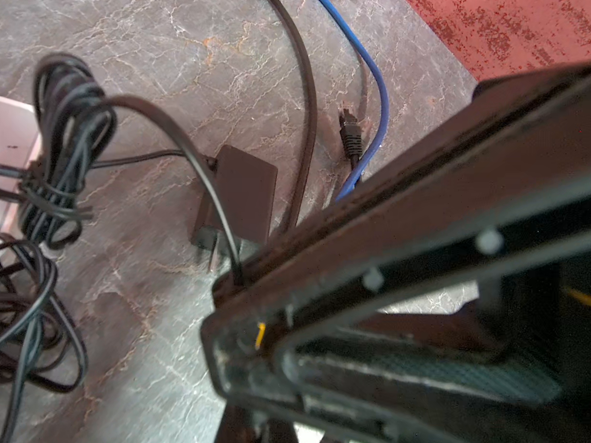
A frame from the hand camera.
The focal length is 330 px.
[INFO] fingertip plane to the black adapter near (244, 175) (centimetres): 10.0
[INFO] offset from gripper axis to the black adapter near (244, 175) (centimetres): left 0.4, up 2.2
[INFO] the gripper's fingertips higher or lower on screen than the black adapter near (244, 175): lower
